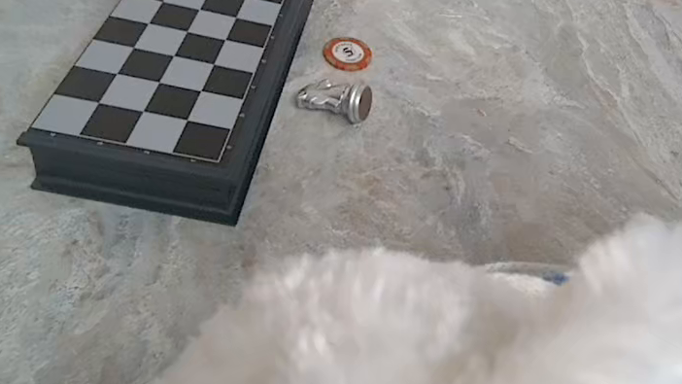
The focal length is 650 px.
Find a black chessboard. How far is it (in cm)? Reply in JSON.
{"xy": [147, 134], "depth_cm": 39.8}
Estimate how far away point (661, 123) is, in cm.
56.9
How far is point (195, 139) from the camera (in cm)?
40.2
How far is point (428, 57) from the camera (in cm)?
56.9
